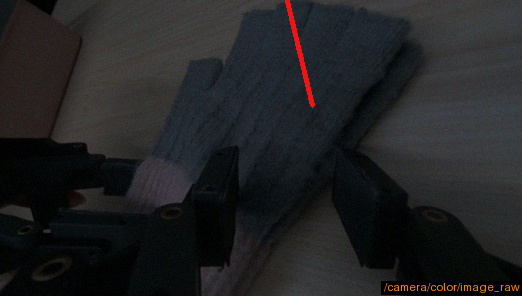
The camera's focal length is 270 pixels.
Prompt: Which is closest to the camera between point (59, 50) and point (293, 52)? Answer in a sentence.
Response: Comparing point (59, 50) and point (293, 52), the smaller distance from the camera belongs to point (293, 52).

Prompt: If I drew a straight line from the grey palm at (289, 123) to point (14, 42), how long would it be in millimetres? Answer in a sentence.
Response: Measured in 3D, the distance from the grey palm at (289, 123) to point (14, 42) is 381 millimeters.

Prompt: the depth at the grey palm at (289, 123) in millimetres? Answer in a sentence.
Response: The distance from the camera to the grey palm at (289, 123) is 122 millimeters.

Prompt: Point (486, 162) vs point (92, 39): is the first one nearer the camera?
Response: yes

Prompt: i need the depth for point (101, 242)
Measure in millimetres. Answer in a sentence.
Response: The estimated depth of point (101, 242) from the camera is 97 millimeters.

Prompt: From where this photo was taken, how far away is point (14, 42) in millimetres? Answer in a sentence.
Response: From the lens, point (14, 42) is about 317 millimeters away.

